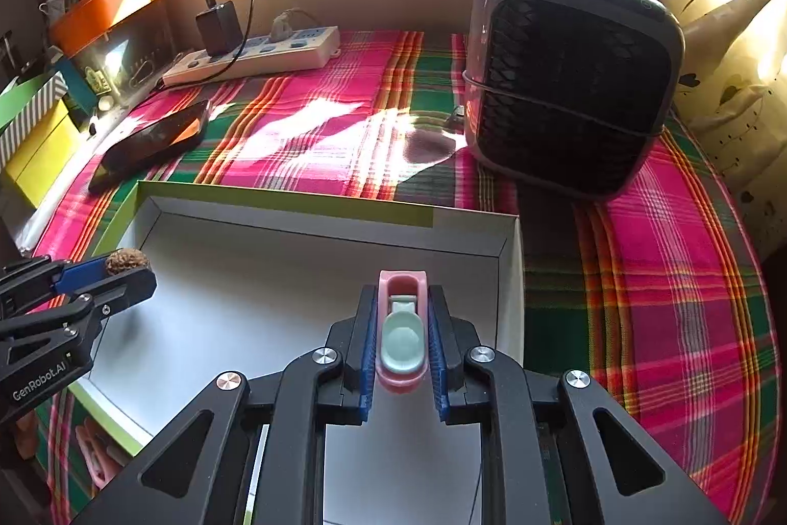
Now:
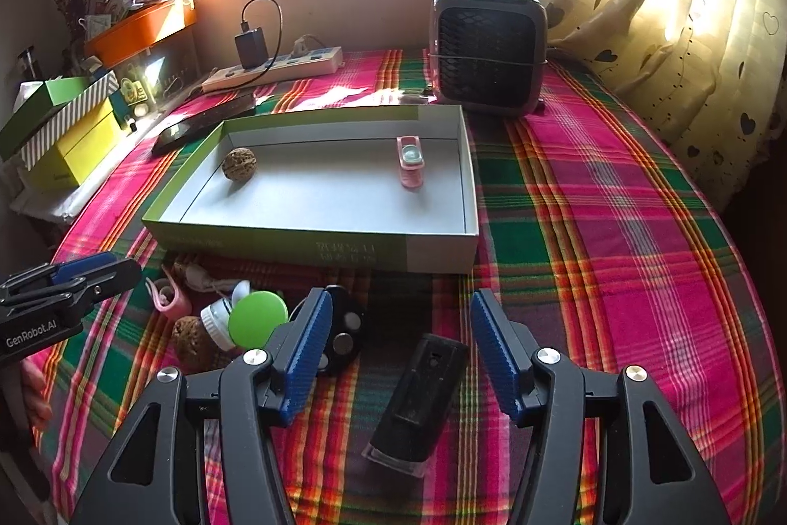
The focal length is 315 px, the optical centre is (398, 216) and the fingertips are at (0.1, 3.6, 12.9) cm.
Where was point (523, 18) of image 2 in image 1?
[650, 43]
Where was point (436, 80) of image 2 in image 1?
[473, 118]
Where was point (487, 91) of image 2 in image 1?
[558, 160]
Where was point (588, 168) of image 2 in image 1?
[677, 319]
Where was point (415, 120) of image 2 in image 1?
[426, 227]
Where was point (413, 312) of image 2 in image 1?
out of view
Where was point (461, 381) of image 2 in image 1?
out of view
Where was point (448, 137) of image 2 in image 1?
[483, 253]
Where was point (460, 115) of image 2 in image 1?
[514, 234]
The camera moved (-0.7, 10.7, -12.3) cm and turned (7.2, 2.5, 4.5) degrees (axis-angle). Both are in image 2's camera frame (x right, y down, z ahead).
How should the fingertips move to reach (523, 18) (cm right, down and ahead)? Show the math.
Match in image 1: (650, 43)
Lens distortion: too large to triangulate
Estimated depth ≈ 22.7 cm
Right of the camera ≈ 11.4 cm
Down from the camera ≈ -17.9 cm
From the fingertips = (right, down, depth) - fingertips = (11.4, -17.9, 22.7) - (0.1, 3.6, 12.9) = (11.3, -21.5, 9.8) cm
Would closing now pinch that exact spot? no
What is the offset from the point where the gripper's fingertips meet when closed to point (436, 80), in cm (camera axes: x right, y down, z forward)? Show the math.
Match in image 1: (473, 118)
Lens distortion: too large to triangulate
Estimated depth ≈ 30.4 cm
Right of the camera ≈ 4.0 cm
Down from the camera ≈ -14.1 cm
From the fingertips = (right, down, depth) - fingertips = (4.0, -14.1, 30.4) - (0.1, 3.6, 12.9) = (3.9, -17.7, 17.5) cm
Would closing now pinch that exact spot? no
